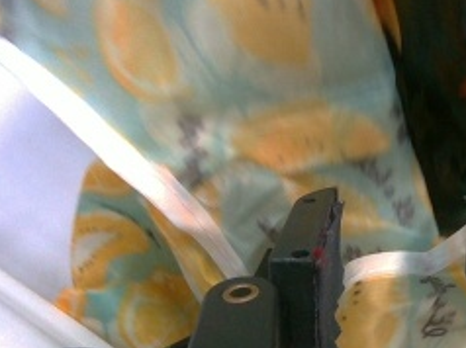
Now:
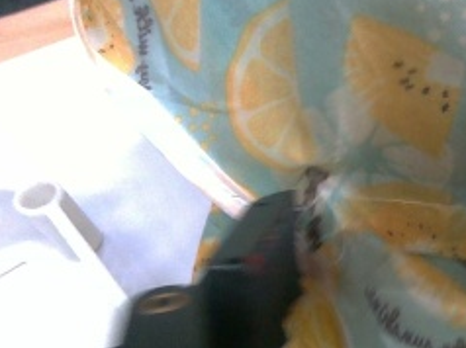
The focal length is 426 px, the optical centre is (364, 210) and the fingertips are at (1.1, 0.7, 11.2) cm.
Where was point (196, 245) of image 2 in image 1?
[71, 225]
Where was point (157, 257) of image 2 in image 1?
[29, 246]
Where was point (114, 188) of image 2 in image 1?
out of view
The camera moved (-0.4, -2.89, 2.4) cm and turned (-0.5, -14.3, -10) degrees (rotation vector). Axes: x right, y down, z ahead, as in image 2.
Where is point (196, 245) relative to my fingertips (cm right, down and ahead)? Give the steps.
In image 1: (71, 225)
Lens distortion: small
Corrected for the turn = (71, 225) rotated by (0.5, 14.3, 10) degrees = (208, 183)
Disparity in y = 183 - 245 = -62 px
Pixels from centre = 183 - 210 = -27 px
Depth = (focal length × move down - pixels from centre × move ahead) / disparity = (426 × (-2.89) - (-27) × 2.4) / (-62) = (-1231.14 - (-64.8)) / (-62) = -1166.34 / (-62) = 18.8 cm
Right of the camera = (x - centre x) × depth / focal length = (196 - 364) × 18.8 / 426 = -7.4 cm
Down from the camera = (y - centre y) × depth / focal length = (245 - 210) × 18.8 / 426 = 1.5 cm
From the fingertips = (right, down, depth) - fingertips = (-7.4, 1.5, 18.8) - (1.1, 0.7, 11.2) = (-8.5, 0.8, 7.6) cm
Would the fingertips close on that exact spot? no
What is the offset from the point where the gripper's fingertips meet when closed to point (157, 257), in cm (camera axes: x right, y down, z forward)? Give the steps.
In image 1: (29, 246)
Lens distortion: small
Corrected for the turn = (29, 246) rotated by (0.5, 14.3, 10) degrees = (174, 195)
Disparity in y = 195 - 257 = -62 px
Pixels from centre = 195 - 210 = -15 px
Depth = (focal length × move down - pixels from centre × move ahead) / disparity = (426 × (-2.89) - (-15) × 2.4) / (-62) = (-1231.14 - (-36)) / (-62) = -1195.14 / (-62) = 19.3 cm
Right of the camera = (x - centre x) × depth / focal length = (157 - 364) × 19.3 / 426 = -9.4 cm
Down from the camera = (y - centre y) × depth / focal length = (257 - 210) × 19.3 / 426 = 2.1 cm
From the fingertips = (right, down, depth) - fingertips = (-9.4, 2.1, 19.3) - (1.1, 0.7, 11.2) = (-10.5, 1.4, 8.1) cm
Would the fingertips close on that exact spot? no
